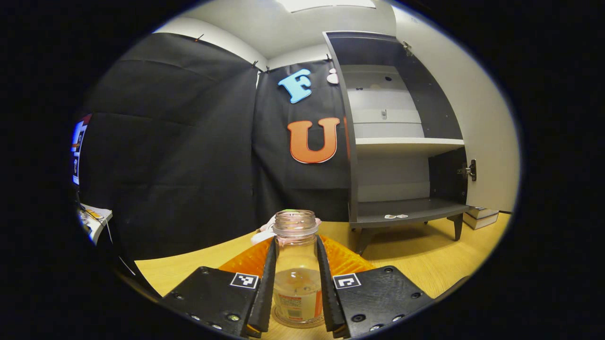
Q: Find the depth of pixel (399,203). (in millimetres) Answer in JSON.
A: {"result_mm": 409}
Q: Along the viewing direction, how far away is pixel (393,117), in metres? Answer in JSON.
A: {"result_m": 0.502}
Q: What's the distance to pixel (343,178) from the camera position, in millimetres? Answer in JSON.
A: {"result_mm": 713}
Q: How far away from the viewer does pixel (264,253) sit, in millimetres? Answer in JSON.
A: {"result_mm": 99}
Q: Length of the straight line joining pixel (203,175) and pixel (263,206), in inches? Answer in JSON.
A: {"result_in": 16.0}
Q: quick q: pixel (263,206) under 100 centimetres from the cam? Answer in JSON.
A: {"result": true}
